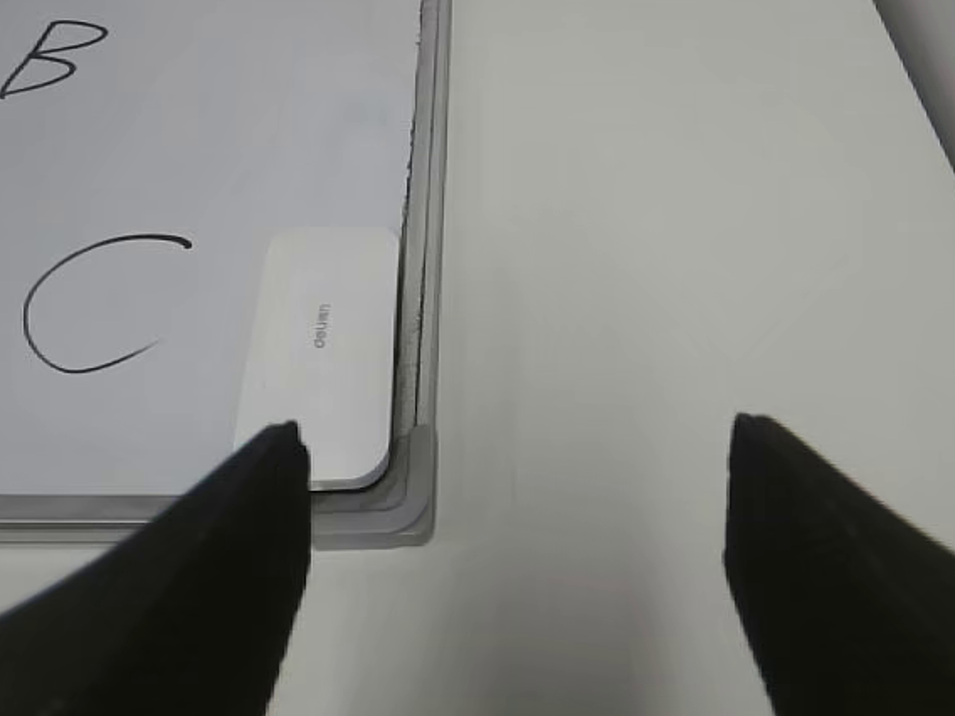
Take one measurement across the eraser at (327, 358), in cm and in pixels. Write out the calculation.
Real size ≈ 6.1 cm
Edge pixels: (249, 353), (393, 363)
Size in the image = √((393 − 249)² + (363 − 353)²) = 144 px
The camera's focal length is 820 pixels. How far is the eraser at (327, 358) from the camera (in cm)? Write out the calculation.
Distance from the camera = focal length × real size ÷ size in the image = 820 × 6.1 ÷ 144 = 34.7 cm
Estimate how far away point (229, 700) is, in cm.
9.0
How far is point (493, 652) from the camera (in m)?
0.321
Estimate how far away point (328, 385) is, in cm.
33.9
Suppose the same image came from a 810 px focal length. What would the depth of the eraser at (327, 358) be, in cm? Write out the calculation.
Distance from the camera = focal length × real size ÷ size in the image = 810 × 6.1 ÷ 144 = 34.3 cm
